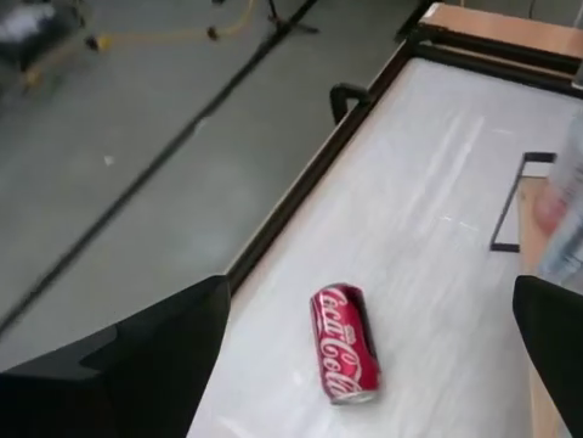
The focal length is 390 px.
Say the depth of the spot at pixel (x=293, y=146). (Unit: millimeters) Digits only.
1830
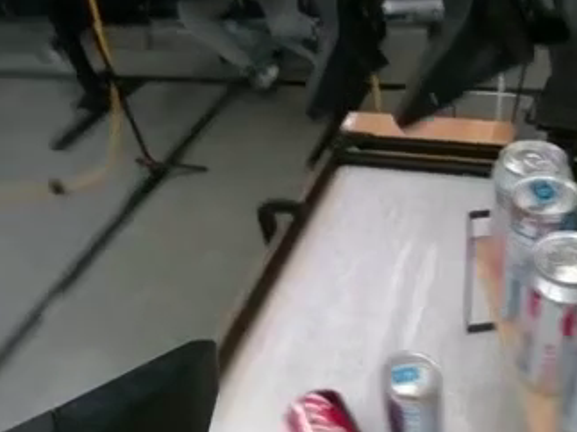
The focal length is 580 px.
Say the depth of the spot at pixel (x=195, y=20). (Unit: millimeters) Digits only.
3029
